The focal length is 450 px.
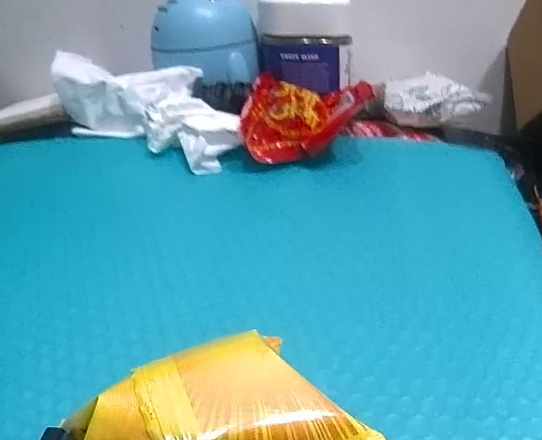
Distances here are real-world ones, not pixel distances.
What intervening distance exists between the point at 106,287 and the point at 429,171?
7.73 inches

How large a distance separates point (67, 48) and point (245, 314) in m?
0.346

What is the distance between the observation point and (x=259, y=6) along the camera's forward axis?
30.6 cm

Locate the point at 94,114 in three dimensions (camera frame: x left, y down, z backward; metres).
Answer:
(0.131, -0.087, -0.322)

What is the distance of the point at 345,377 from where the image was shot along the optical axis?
146 millimetres

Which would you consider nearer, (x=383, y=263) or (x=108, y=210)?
(x=383, y=263)

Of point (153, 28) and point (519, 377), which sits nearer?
point (519, 377)

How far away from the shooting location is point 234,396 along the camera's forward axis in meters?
0.086

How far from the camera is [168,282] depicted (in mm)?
190

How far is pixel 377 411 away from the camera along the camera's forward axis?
134 millimetres

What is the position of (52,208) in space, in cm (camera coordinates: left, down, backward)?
(12.9, -1.1, -24.7)

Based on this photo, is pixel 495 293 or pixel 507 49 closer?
pixel 495 293

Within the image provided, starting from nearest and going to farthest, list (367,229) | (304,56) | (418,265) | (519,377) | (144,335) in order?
(519,377) < (144,335) < (418,265) < (367,229) < (304,56)

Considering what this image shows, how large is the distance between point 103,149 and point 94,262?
0.132 meters

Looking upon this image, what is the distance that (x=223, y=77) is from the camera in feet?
1.030

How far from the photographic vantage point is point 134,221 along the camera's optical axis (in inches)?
9.01

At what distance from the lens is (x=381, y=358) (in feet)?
0.501

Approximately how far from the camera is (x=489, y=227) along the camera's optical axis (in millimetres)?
215

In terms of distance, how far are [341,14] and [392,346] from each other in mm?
240

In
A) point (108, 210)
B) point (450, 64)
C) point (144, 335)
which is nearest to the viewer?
point (144, 335)

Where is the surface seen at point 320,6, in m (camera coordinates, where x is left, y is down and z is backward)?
(-0.041, -0.152, -0.292)

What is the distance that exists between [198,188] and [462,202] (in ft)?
0.488

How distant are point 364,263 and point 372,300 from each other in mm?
22
